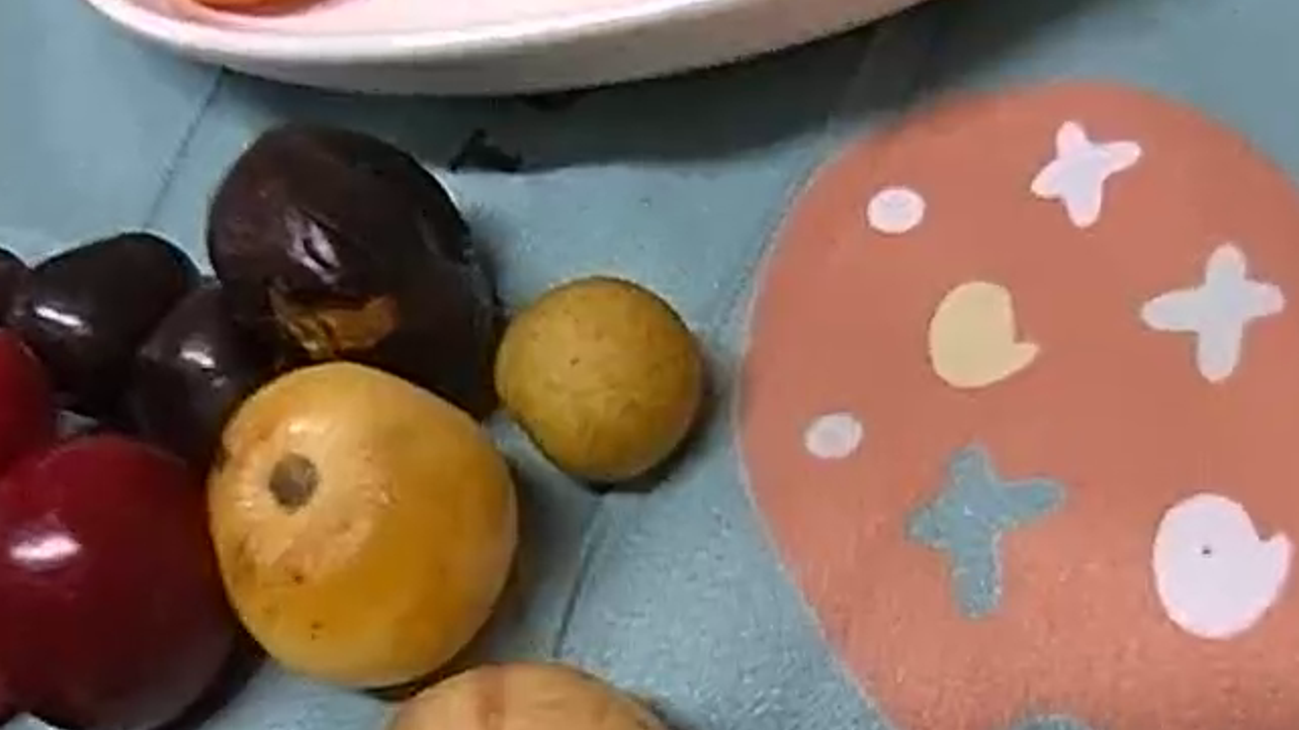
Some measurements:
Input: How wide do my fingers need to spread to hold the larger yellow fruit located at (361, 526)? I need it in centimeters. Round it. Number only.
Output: 4
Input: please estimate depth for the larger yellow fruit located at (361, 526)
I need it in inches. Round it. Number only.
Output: 5
